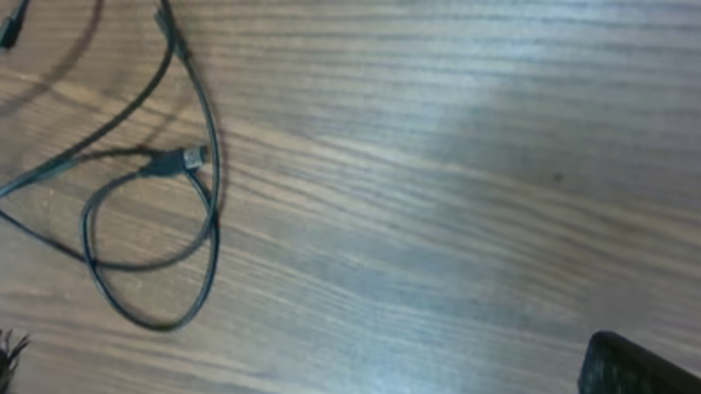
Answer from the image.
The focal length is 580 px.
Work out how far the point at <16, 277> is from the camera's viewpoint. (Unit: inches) 17.4 in
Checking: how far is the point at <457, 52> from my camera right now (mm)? 314 mm
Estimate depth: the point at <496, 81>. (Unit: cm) 31.1 cm
